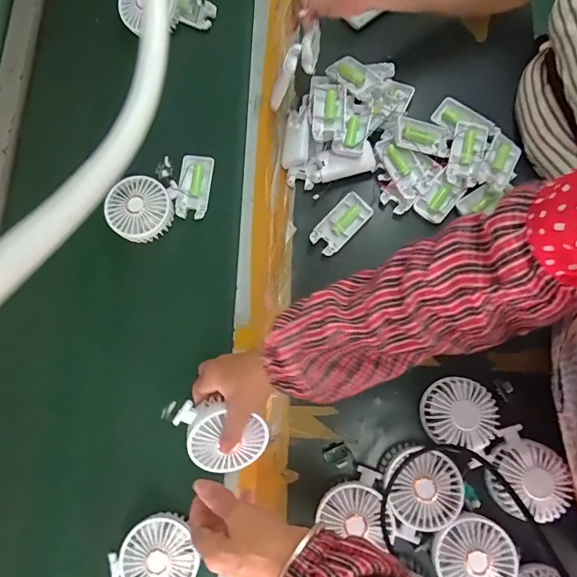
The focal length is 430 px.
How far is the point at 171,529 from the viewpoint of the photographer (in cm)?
50.8

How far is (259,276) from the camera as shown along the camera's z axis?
58.0 centimetres

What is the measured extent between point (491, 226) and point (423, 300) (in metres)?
0.087

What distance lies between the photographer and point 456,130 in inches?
24.22

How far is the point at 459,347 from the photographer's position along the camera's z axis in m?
0.378

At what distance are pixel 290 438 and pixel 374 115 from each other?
0.470m

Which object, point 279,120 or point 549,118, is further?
point 279,120

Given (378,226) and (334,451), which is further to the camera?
(378,226)

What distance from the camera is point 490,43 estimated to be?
66.0cm

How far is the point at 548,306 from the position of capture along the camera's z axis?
290mm

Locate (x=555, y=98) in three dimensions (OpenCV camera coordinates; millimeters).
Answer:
(345, -246, 556)

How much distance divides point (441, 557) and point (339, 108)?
0.583 m

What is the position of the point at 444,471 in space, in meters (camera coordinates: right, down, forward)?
(0.184, 0.217, 0.507)

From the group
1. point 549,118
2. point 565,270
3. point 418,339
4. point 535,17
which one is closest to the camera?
point 565,270

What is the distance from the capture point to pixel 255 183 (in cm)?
60.9

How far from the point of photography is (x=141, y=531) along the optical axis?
49.5cm

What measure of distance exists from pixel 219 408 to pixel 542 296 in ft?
1.056

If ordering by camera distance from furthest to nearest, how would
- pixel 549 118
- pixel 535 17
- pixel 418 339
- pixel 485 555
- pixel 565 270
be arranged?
pixel 535 17 > pixel 549 118 > pixel 485 555 > pixel 418 339 > pixel 565 270

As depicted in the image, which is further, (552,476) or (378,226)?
(378,226)

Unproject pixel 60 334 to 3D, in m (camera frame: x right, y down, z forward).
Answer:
(-0.321, 0.064, 0.604)

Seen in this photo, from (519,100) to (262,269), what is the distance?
17.71 inches

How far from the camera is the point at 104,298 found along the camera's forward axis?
61.9cm

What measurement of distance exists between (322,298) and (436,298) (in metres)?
0.107
